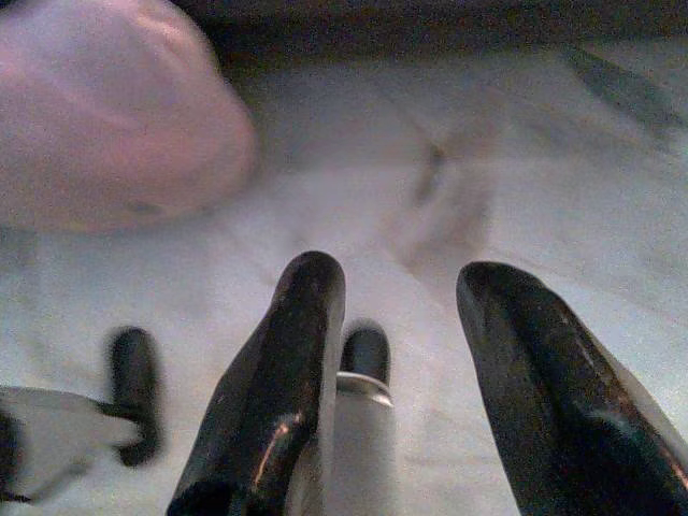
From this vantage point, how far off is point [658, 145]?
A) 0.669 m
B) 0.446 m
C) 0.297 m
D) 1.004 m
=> A
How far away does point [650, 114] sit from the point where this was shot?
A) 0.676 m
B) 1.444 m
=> A
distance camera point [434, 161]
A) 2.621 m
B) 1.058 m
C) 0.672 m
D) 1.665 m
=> C
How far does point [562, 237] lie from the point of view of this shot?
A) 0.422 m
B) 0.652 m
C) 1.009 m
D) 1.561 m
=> B
